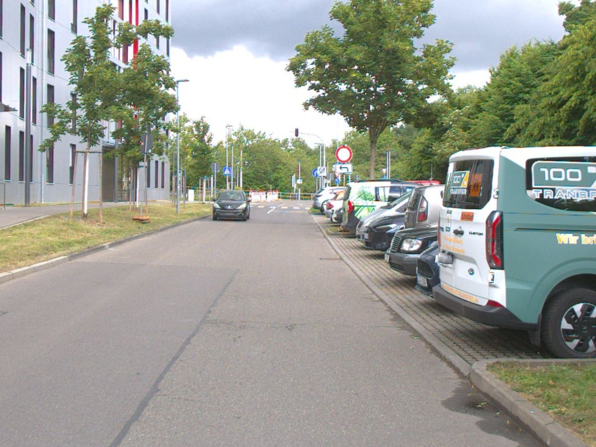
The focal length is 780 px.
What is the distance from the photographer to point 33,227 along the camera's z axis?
18.6 m

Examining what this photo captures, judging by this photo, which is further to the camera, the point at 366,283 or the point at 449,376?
the point at 366,283

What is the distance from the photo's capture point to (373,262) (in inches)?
676

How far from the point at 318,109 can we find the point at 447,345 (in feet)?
69.3

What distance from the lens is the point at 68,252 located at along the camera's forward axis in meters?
15.4

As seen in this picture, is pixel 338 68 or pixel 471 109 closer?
pixel 338 68

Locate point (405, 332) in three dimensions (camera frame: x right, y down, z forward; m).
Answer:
(1.22, 1.18, 9.00)

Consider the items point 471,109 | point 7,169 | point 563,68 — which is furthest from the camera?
point 471,109

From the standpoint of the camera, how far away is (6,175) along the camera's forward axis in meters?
33.2

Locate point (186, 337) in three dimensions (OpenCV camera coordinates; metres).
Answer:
(-1.17, 1.14, 8.11)

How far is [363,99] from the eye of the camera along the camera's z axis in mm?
27404

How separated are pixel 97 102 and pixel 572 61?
16214mm

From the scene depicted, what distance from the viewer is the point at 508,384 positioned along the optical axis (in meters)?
6.19

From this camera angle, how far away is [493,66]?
44784 millimetres

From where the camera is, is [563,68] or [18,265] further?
[563,68]

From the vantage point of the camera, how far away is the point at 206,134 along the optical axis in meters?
57.5

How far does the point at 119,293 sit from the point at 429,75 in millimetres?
19997

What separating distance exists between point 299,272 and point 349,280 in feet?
4.44

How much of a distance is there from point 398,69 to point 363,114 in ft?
7.26

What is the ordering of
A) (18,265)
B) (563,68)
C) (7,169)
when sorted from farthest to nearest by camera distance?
(7,169)
(563,68)
(18,265)

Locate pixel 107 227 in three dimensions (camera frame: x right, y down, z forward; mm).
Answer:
(-5506, 120, 22239)

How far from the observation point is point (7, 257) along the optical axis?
13673 mm

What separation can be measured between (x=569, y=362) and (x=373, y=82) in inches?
807
